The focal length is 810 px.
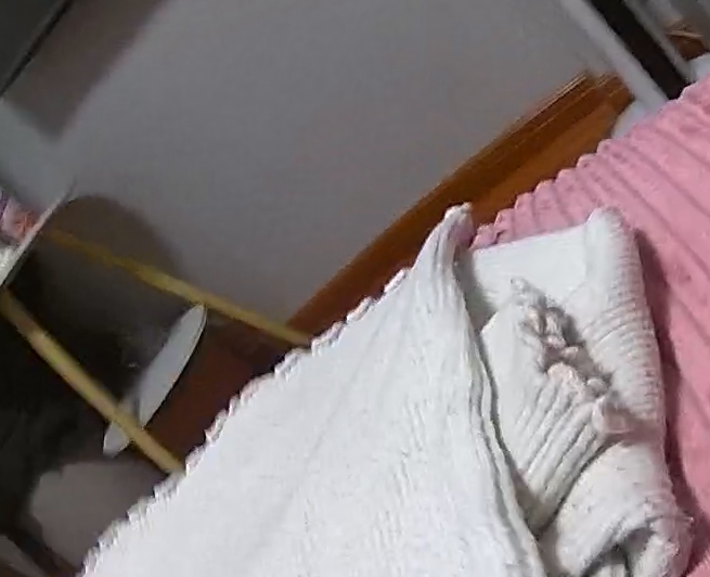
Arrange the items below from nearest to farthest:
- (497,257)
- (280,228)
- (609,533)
1. (609,533)
2. (497,257)
3. (280,228)

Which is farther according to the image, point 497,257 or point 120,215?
point 120,215

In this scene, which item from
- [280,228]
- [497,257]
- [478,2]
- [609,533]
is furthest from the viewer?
[280,228]

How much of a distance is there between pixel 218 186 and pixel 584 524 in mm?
1668

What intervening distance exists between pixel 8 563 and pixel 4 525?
766 mm

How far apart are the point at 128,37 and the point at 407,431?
5.224 feet

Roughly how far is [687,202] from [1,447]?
5.707 ft

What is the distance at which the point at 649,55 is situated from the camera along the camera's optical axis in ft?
4.163

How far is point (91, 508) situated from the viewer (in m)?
1.736

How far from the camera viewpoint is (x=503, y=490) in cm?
17.2

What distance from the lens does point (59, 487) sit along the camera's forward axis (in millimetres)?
1708

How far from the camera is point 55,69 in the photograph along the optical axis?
1.650 m

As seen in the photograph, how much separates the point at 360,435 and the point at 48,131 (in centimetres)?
169.2

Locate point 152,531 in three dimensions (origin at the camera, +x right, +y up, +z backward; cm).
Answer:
(-10.1, -11.0, -36.8)

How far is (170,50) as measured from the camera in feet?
5.338

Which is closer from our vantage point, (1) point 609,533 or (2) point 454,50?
(1) point 609,533

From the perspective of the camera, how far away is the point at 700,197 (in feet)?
0.837

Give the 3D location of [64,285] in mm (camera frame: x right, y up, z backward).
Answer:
(-699, 33, -1859)

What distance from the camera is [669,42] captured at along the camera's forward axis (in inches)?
50.40

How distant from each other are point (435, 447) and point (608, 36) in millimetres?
1222

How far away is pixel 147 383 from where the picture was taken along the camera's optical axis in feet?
5.660

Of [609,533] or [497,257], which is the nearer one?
[609,533]

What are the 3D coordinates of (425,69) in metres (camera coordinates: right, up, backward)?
(0.125, 0.447, -1.615)
